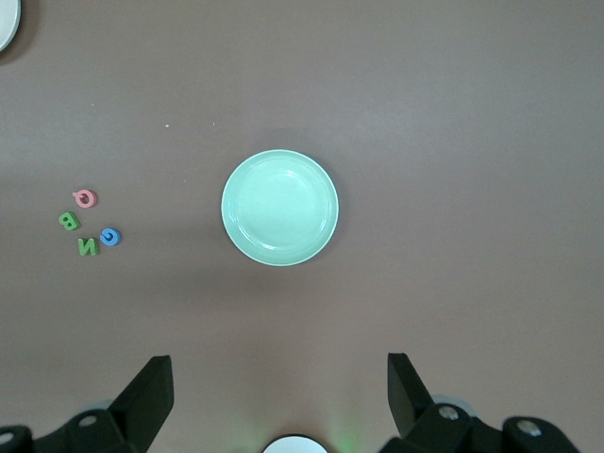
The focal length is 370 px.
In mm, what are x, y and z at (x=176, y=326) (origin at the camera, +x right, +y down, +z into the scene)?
(-242, 186, 688)

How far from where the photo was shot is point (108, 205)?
653 mm

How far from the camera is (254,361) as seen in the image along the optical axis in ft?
2.278

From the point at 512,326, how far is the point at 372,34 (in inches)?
22.44

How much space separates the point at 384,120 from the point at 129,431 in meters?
0.587

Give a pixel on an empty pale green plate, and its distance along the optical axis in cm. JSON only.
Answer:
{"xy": [279, 209], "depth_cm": 64.0}

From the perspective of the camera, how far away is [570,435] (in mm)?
696

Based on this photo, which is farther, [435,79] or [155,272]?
[155,272]

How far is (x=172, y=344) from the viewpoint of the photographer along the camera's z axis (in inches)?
27.38

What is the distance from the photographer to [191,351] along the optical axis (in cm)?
69.6

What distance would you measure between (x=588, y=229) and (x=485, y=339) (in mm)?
261

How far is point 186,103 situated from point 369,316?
19.54 inches

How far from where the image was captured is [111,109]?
24.63 inches

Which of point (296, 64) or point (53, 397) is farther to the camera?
point (53, 397)

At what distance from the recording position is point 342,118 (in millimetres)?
615

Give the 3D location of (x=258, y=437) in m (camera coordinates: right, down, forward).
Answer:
(-0.092, 0.417, 0.722)

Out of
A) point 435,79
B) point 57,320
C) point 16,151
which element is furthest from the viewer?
point 57,320

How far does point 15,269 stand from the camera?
0.681 m
